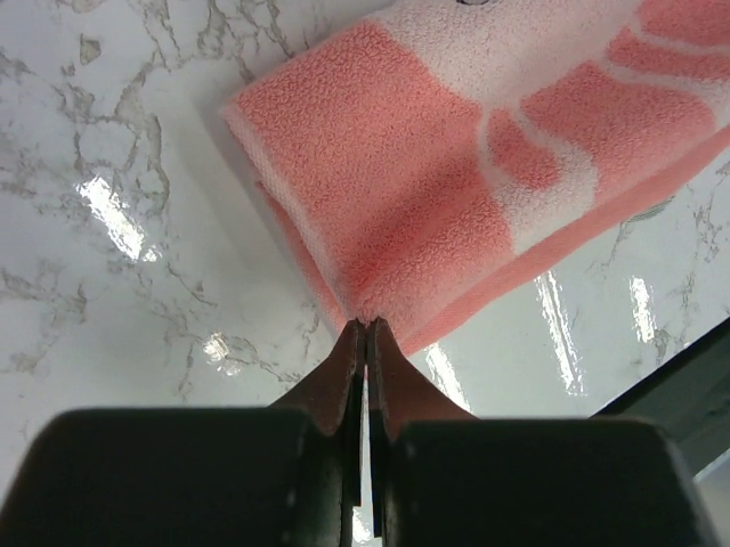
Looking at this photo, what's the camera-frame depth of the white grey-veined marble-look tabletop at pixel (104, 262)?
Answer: 15.7 cm
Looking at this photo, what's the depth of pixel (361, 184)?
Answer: 15.7 cm
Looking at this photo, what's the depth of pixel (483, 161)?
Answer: 16.5 cm
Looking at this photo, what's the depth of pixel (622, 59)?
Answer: 18.1 cm
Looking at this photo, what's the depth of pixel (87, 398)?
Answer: 16.9 cm
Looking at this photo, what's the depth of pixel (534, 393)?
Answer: 25.8 cm
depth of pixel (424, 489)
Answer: 3.1 cm
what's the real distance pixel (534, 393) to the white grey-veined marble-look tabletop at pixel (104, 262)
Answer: 22.6 cm
